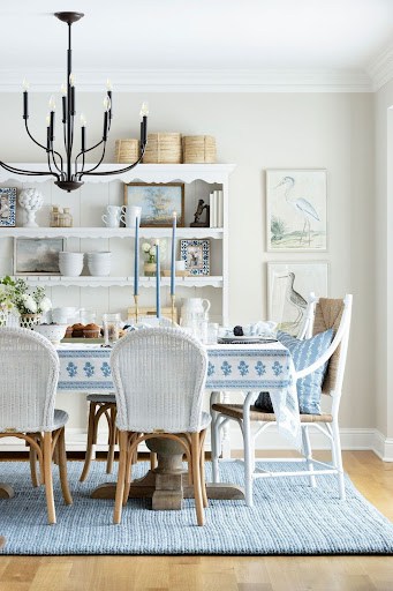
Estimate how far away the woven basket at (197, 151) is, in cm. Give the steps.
Opposite edges: (182, 149), (216, 149)
Actual size ~ 23.1 cm
Size in the image = 216 - 182 = 34 px
Focal length ~ 960 px
Depth = focal length * actual size / size in the image = 960 * 23.1 / 34 = 652.2 cm
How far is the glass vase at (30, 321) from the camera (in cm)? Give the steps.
Opposite edges: (19, 321), (40, 321)
Actual size ~ 10.9 cm
Size in the image = 40 - 19 = 21 px
Depth = focal length * actual size / size in the image = 960 * 10.9 / 21 = 498.3 cm
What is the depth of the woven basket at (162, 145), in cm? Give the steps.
Opposite edges: (144, 151), (181, 151)
Actual size ~ 24.8 cm
Size in the image = 181 - 144 = 37 px
Depth = focal length * actual size / size in the image = 960 * 24.8 / 37 = 643.5 cm
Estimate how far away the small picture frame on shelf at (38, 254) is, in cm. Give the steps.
Opposite edges: (13, 249), (63, 249)
Actual size ~ 34.4 cm
Size in the image = 63 - 13 = 50 px
Depth = focal length * actual size / size in the image = 960 * 34.4 / 50 = 660.5 cm
